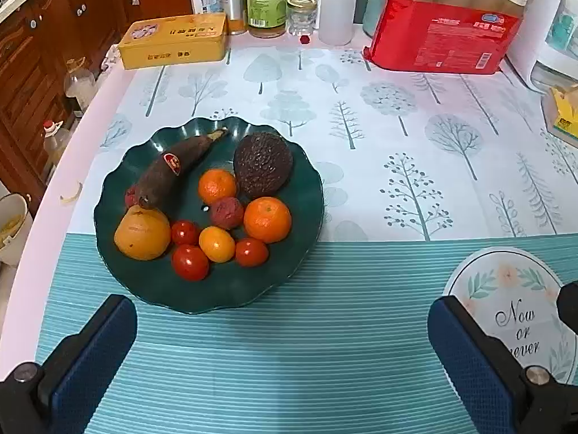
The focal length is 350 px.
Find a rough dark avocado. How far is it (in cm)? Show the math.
Position in the image: (261, 164)
Opposite edges: (257, 131), (269, 195)
Size in the image = sqrt((269 - 257)**2 + (195 - 131)**2) = 65 px
Real size ~ 6.7 cm
Depth = focal length * real size / size in the image = 350 * 6.7 / 65 = 36.1 cm
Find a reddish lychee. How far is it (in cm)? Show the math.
Position in the image: (226, 212)
Opposite edges: (211, 220), (242, 206)
Size in the image = sqrt((242 - 211)**2 + (220 - 206)**2) = 34 px
Real size ~ 3.3 cm
Depth = focal length * real size / size in the image = 350 * 3.3 / 34 = 34.0 cm
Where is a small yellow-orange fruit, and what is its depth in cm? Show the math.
Position in the image: (217, 244)
Opposite edges: (216, 227), (216, 263)
Size in the image = 263 - 227 = 36 px
Real size ~ 3.3 cm
Depth = focal length * real size / size in the image = 350 * 3.3 / 36 = 32.1 cm
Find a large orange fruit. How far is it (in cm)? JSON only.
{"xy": [143, 235], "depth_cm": 29.8}
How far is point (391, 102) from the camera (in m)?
0.488
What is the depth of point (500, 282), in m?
0.320
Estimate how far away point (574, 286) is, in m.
0.105
